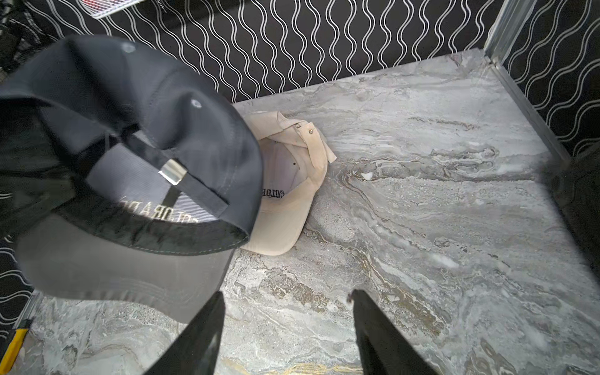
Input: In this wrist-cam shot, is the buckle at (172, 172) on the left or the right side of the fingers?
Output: Left, that's it.
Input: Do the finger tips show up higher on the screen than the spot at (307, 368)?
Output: Yes.
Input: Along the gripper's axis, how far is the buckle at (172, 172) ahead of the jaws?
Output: 0.139 m in the pointing direction.
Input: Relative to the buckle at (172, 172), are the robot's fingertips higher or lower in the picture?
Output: The robot's fingertips are lower in the picture.
